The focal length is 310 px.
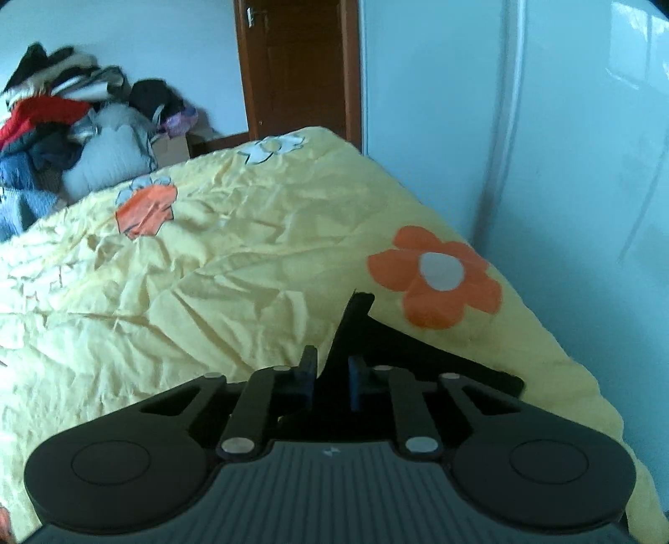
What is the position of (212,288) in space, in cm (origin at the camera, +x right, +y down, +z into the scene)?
(-8.7, 0.7, 21.6)

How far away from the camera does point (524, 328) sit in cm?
17.6

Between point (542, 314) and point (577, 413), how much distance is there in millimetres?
446

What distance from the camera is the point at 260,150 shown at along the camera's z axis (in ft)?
1.28

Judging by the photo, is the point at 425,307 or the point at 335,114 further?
the point at 335,114

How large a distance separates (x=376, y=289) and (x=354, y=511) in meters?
0.17

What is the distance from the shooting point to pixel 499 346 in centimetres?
17.0

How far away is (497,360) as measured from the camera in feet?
0.54

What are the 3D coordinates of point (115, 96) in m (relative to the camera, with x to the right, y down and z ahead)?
(-1.293, -1.094, 1.295)

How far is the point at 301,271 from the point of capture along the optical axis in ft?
0.73

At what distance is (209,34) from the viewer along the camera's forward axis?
4.854 feet

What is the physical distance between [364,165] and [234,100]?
6.644 feet

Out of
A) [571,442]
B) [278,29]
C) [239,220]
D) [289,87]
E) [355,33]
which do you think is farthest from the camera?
[289,87]

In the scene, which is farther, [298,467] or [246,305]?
[246,305]

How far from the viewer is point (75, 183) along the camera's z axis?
1.18m

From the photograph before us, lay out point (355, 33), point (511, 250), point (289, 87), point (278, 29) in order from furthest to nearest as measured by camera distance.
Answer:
1. point (289, 87)
2. point (278, 29)
3. point (355, 33)
4. point (511, 250)

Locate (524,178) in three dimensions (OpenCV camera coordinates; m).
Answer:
(0.348, -0.183, 0.471)

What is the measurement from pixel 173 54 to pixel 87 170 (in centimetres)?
97.9

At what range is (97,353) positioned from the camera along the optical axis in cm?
18.0

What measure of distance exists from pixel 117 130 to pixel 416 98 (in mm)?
1510

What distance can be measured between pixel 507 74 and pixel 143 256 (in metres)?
0.61

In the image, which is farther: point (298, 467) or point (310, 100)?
point (310, 100)

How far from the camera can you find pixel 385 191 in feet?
0.96
